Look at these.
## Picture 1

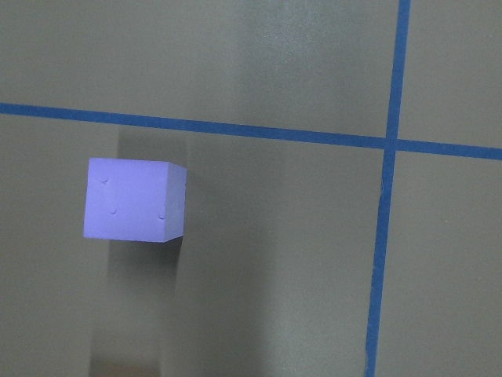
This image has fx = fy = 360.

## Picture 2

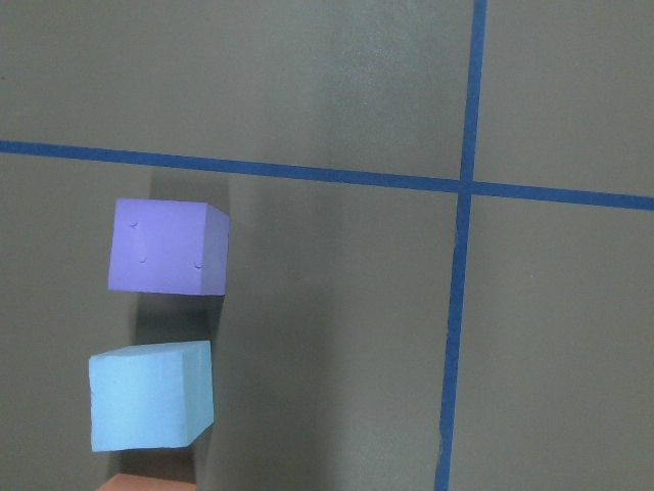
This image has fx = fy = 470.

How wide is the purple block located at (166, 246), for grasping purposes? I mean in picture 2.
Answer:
0.080 metres
